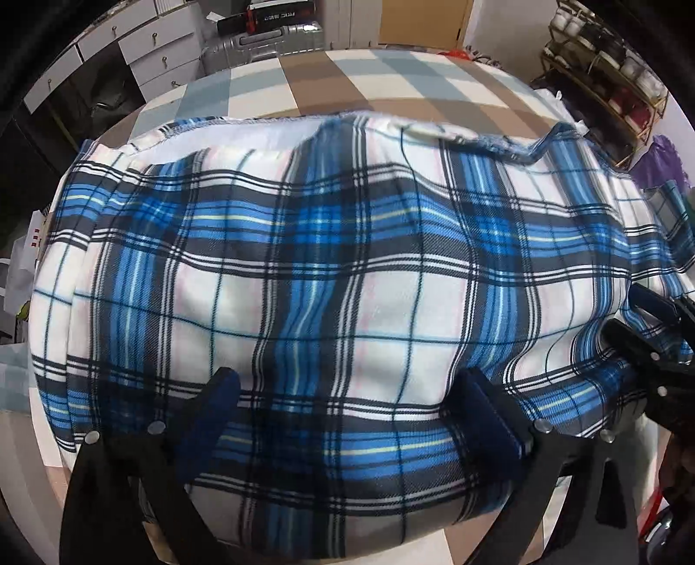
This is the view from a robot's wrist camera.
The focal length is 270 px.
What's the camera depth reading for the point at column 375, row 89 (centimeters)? 20.7 centimetres
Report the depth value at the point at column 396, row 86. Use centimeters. 21.3 centimetres
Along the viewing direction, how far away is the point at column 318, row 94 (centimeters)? 19.9 centimetres
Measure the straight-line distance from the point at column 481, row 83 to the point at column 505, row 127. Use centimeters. 11.7 centimetres
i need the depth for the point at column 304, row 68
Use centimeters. 22.3 centimetres
